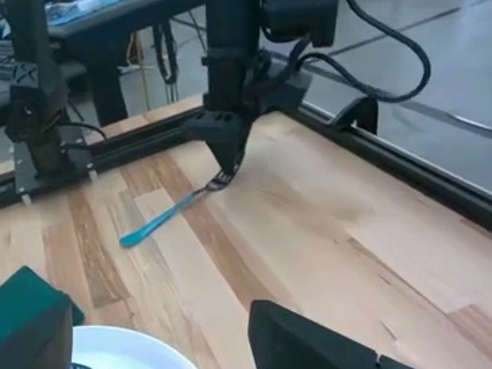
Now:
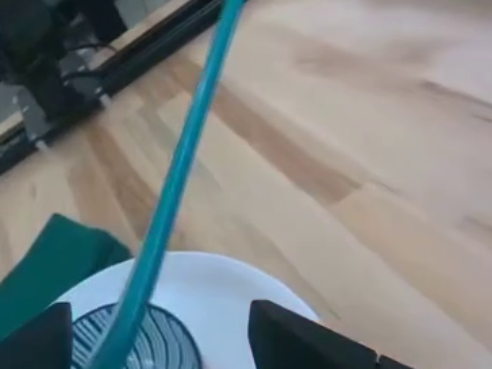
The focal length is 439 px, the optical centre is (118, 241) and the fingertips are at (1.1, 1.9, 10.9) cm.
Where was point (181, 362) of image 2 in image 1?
out of view
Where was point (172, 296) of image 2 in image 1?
[112, 367]
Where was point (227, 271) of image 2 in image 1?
[165, 356]
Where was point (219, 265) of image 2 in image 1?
[159, 349]
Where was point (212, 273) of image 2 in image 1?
[151, 355]
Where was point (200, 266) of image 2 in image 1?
[143, 346]
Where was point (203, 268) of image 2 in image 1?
[144, 348]
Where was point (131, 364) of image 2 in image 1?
out of view
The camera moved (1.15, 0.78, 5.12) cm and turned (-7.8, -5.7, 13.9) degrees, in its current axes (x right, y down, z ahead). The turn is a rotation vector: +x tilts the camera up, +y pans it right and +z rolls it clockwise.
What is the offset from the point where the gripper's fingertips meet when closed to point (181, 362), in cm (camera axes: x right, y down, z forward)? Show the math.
Same point in image 1: out of view, so can't triangulate
Depth by eye ≈ 25.9 cm
Right of the camera = (x - centre x) × depth / focal length = (181 - 118) × 25.9 / 439 = 3.7 cm
Down from the camera = (y - centre y) × depth / focal length = (362 - 241) × 25.9 / 439 = 7.1 cm
From the fingertips = (right, down, depth) - fingertips = (3.7, 7.1, 25.9) - (1.1, 1.9, 10.9) = (2.6, 5.2, 15.0) cm
Between the fingers? no
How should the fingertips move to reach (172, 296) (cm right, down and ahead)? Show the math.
Same point in image 1: (112, 367)
Lens distortion: small
With the camera's turn undone = (112, 367) rotated by (7.8, 5.7, -13.9) degrees = (178, 298)
Disparity in x = 178 - 172 = 6 px, too small to triangulate
Depth by eye ≈ 33.2 cm
Right of the camera = (x - centre x) × depth / focal length = (172 - 118) × 33.2 / 439 = 4.1 cm
Down from the camera = (y - centre y) × depth / focal length = (296 - 241) × 33.2 / 439 = 4.2 cm
From the fingertips = (right, down, depth) - fingertips = (4.1, 4.2, 33.2) - (1.1, 1.9, 10.9) = (3.0, 2.3, 22.3) cm
Between the fingers? no
